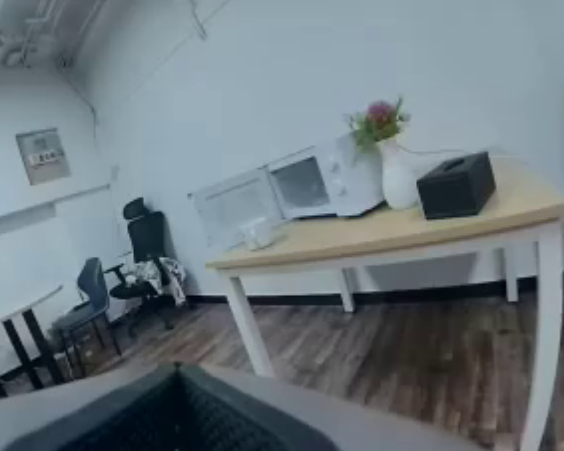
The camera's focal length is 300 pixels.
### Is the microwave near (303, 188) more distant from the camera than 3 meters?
No.

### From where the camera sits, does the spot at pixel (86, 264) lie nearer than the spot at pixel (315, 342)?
No.

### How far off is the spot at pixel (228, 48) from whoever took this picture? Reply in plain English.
Its depth is about 1.88 meters.

